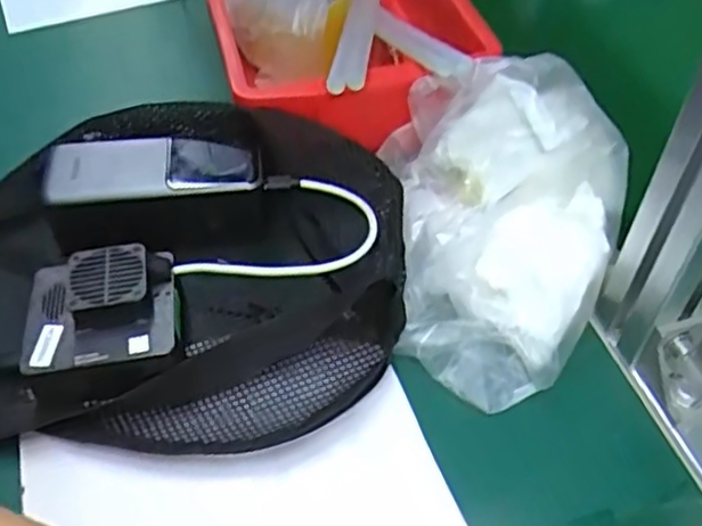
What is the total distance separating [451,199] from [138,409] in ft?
0.71

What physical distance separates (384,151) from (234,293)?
0.454ft

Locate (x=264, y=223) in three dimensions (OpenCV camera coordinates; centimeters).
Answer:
(-5.4, -2.5, 46.8)

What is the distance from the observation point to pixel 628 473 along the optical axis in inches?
21.34

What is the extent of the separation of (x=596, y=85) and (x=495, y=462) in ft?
1.57

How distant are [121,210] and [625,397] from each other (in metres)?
0.37

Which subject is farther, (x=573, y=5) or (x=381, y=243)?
(x=573, y=5)

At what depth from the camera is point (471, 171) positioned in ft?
1.46

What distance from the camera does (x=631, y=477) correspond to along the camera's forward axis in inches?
21.30

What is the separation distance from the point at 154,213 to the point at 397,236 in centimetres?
14.4

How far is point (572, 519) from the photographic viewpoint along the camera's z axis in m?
0.55

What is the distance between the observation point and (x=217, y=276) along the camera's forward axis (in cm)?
41.5

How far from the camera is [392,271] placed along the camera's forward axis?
1.348 feet

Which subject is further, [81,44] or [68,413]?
[81,44]

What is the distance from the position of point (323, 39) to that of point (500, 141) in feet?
0.53

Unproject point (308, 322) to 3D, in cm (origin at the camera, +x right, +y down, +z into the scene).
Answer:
(-2.3, 3.2, 40.2)

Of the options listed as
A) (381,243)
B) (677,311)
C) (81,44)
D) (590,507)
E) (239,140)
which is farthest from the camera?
(81,44)

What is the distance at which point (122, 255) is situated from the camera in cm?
40.5

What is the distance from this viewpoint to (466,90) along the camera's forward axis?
0.43 m

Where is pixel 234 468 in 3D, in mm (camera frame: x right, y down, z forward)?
(-59, 103, 377)

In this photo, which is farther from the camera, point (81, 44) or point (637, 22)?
point (637, 22)

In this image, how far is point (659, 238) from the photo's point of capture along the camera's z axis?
1.181 ft

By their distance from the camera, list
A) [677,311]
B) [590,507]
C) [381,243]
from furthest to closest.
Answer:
1. [590,507]
2. [381,243]
3. [677,311]
